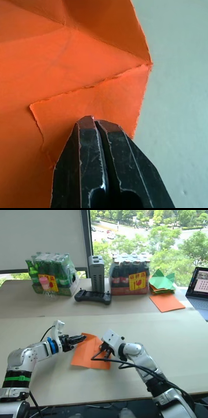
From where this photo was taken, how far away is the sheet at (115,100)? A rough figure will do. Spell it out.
Twelve centimetres.

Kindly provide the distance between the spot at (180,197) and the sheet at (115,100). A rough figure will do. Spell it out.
Five centimetres.

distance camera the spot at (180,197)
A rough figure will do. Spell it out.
Ten centimetres.

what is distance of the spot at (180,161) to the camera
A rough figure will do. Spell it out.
Eleven centimetres.

